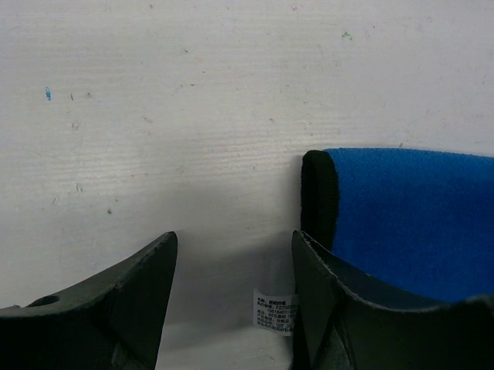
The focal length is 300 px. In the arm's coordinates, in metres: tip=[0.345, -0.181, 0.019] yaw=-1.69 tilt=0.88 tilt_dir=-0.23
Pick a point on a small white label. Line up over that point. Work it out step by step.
Small white label: at (274, 311)
Going straight down, the gripper lands at: (233, 235)
Error right in the picture ≈ 0.021 m
Error up in the picture ≈ -0.041 m
Picture right, in the arm's axes = (cos(yaw), sin(yaw)) = (cos(-1.69), sin(-1.69)) = (-0.119, -0.993)
Picture up, in the arm's axes = (-sin(yaw), cos(yaw)) = (0.993, -0.119)
Move = error right * picture right + error up * picture up = 0.021 * (-0.119, -0.993) + (-0.041) * (0.993, -0.119) = (-0.043, -0.016) m
Goal = tip + move = (0.345, -0.181) + (-0.043, -0.016) = (0.302, -0.197) m
Length of the move = sqrt((-0.043)^2 + (-0.016)^2) = 0.046 m
Lined up before the move (within 0.02 m)? 0.046 >= 0.02, so no
